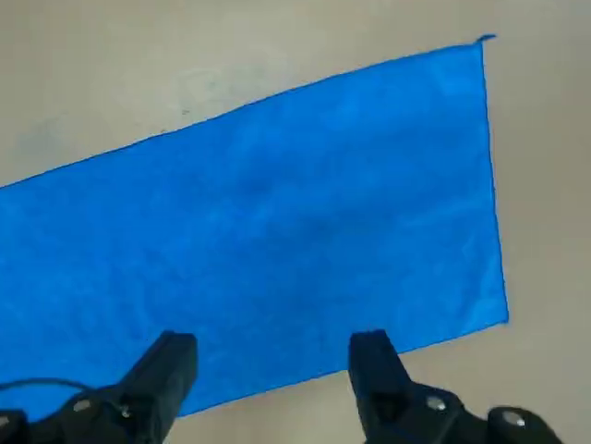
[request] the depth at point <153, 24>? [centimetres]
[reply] 34.2
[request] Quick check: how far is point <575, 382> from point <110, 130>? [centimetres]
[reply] 67.5
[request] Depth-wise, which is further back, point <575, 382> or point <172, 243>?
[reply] point <575, 382>
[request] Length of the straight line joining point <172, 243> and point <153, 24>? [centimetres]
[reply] 22.2
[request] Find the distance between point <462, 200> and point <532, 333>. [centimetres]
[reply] 21.9
